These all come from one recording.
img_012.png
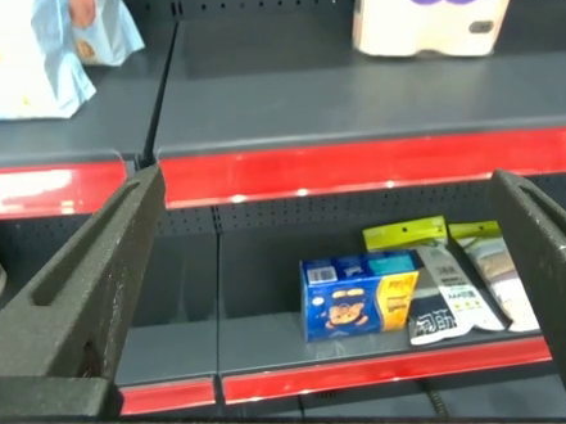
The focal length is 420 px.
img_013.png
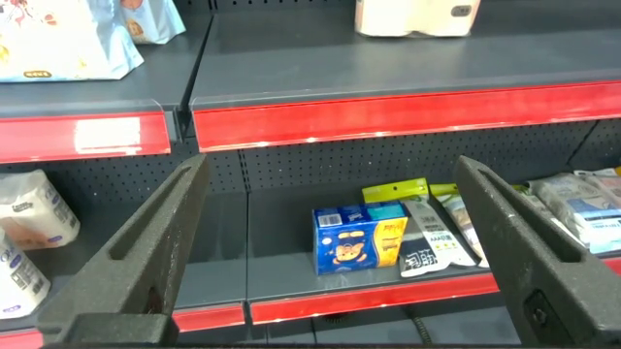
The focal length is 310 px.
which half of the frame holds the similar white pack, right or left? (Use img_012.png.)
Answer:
Right.
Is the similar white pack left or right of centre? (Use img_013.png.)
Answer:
Left.
